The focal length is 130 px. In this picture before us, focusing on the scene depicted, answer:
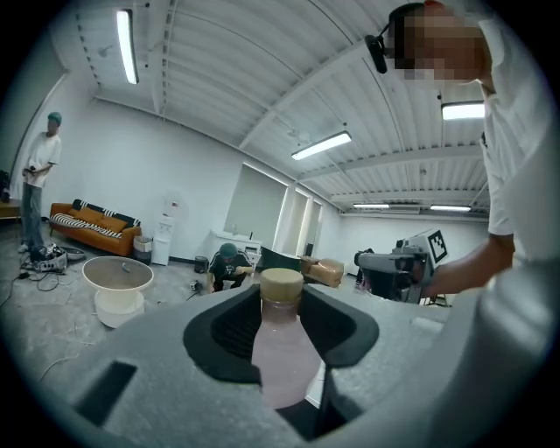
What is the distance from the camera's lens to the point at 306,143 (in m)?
2.43

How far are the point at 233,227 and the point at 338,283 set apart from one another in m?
3.12

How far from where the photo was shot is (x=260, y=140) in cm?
261.9

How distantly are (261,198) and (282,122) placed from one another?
1930 millimetres

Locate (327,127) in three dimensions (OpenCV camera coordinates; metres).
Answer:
(0.791, -1.548, 1.856)

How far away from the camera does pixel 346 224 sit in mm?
5733

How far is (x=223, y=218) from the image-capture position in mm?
2856

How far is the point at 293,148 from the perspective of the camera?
8.807 ft

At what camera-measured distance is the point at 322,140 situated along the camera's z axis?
6.061 ft

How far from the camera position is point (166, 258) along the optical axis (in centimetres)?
189.3

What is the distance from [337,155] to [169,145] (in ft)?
11.54

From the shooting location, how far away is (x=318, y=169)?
3304mm

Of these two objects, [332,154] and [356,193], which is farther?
[356,193]

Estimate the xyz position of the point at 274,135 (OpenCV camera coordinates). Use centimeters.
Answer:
(-11.7, -170.6, 237.0)

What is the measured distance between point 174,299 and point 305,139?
2.95m

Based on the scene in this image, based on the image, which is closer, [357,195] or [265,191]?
[265,191]

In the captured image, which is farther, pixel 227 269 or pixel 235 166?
pixel 235 166

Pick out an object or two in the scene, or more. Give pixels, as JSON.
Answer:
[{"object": "bottle", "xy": [280, 351]}]
